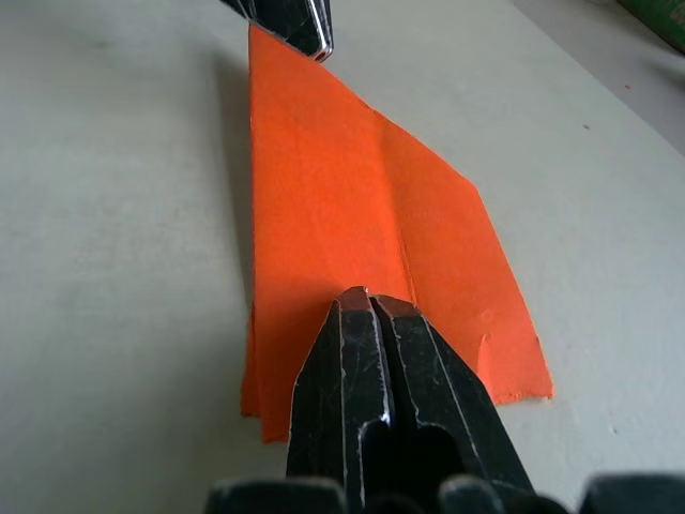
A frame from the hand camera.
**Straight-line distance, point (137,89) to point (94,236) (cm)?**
6.1

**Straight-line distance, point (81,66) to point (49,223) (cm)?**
6.5

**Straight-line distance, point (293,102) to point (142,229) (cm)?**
6.9

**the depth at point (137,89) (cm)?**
13.6

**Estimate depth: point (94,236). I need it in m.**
0.103

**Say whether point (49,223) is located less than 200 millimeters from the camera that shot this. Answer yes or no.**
yes

